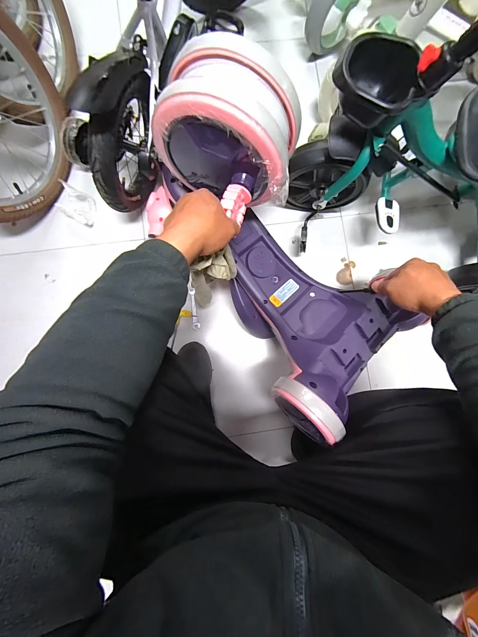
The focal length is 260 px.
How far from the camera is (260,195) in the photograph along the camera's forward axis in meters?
0.444

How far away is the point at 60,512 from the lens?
0.172m

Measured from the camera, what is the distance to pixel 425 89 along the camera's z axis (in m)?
0.405

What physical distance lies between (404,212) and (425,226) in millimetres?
85

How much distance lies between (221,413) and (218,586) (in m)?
0.550

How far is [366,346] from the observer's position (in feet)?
1.783

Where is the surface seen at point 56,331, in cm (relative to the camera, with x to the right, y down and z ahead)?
(-16.2, 1.2, 23.2)

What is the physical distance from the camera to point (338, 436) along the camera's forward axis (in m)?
0.439

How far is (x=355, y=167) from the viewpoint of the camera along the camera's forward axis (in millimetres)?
548

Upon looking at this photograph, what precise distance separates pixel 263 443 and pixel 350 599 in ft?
1.938

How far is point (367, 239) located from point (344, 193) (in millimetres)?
179

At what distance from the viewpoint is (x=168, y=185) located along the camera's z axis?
20.91 inches

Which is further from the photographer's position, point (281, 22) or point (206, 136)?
point (281, 22)

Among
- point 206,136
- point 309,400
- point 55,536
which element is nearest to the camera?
point 55,536

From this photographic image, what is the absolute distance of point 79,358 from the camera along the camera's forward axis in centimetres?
21.5

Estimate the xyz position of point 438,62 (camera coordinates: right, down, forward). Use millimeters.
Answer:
(287, -368, 377)

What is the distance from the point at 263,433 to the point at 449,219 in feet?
2.836

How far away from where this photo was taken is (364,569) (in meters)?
0.217

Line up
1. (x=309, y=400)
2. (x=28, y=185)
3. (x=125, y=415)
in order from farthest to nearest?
1. (x=28, y=185)
2. (x=309, y=400)
3. (x=125, y=415)

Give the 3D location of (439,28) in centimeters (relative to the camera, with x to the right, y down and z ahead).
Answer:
(41.1, -59.5, 53.8)

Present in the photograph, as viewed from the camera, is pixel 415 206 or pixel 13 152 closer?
pixel 13 152

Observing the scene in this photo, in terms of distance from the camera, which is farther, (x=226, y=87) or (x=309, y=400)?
(x=309, y=400)

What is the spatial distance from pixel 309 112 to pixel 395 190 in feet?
1.115
